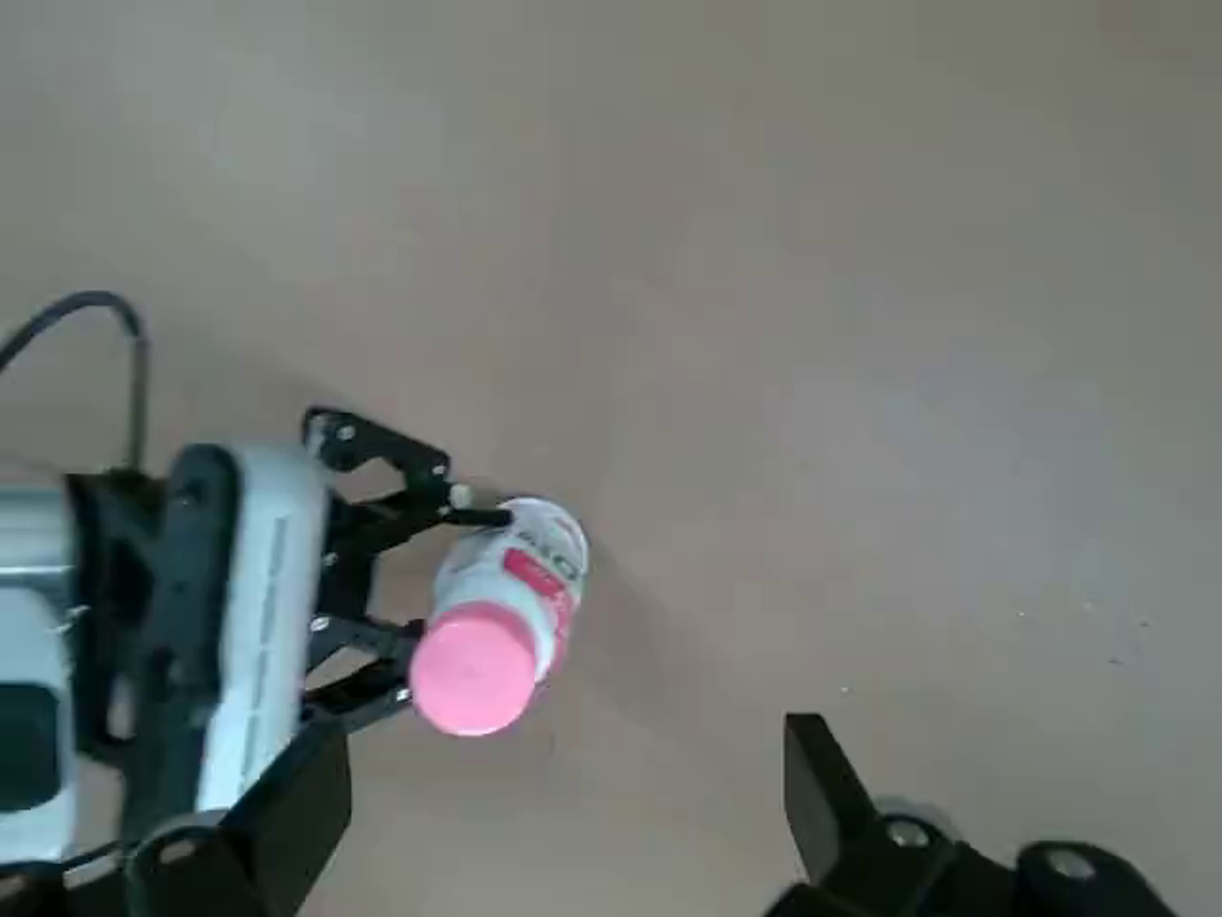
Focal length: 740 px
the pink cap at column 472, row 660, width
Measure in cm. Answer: roughly 3.8 cm
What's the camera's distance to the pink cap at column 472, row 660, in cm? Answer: The depth is 22.6 cm.
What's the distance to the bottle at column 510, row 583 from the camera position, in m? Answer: Roughly 0.260 m.
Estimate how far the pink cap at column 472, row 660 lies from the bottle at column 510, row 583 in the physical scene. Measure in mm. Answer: Around 39 mm, point to point.
